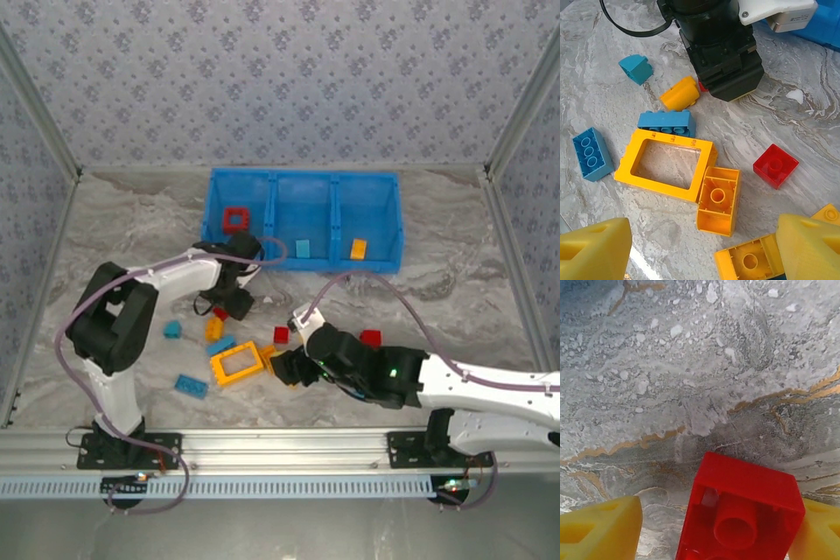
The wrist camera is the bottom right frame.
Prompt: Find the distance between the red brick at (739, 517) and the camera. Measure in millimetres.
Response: 67 mm

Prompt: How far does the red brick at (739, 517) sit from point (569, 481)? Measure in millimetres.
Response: 80 mm

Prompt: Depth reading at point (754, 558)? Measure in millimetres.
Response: 73 mm

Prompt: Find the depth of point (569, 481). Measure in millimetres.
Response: 108 mm

